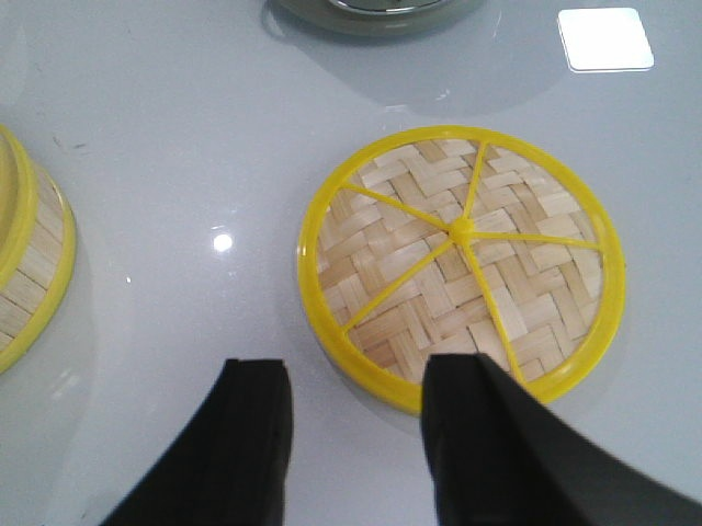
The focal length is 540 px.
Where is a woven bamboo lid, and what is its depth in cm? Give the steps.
Position in the image: (452, 240)
Edges: (299, 280), (620, 253)
Size in pixels = sqrt((620 - 299)^2 + (280 - 253)^2) = 322 px
Actual size ≈ 21.9 cm
Depth = focal length * actual size / size in pixels = 540 * 21.9 / 322 = 36.7 cm
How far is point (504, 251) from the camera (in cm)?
35.3
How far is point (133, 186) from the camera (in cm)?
43.2
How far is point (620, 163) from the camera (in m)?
0.428
